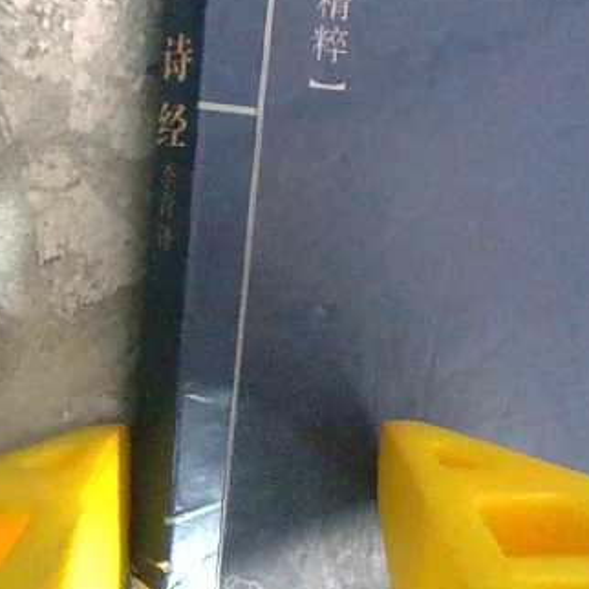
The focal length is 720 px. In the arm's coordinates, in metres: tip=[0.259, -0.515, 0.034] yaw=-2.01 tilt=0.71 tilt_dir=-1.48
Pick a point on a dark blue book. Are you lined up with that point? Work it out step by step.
Dark blue book: pixel (483, 163)
Spot straight below the gripper: (253, 463)
Offset right in the image ≈ 0.032 m
Offset up in the image ≈ 0.038 m
Image right, in the arm's axes = (cos(yaw), sin(yaw)) = (cos(-2.01), sin(-2.01)) = (-0.425, -0.905)
Image up, in the arm's axes = (-sin(yaw), cos(yaw)) = (0.905, -0.425)
Move = offset right * image right + offset up * image up = 0.032 * (-0.425, -0.905) + 0.038 * (0.905, -0.425) = (0.021, -0.045) m
Target = tip + move = (0.259, -0.515) + (0.021, -0.045) = (0.280, -0.560) m
Distance to move = sqrt(0.021^2 + (-0.045)^2) = 0.050 m
Lined up (within 0.02 m)? 0.050 >= 0.02, so no
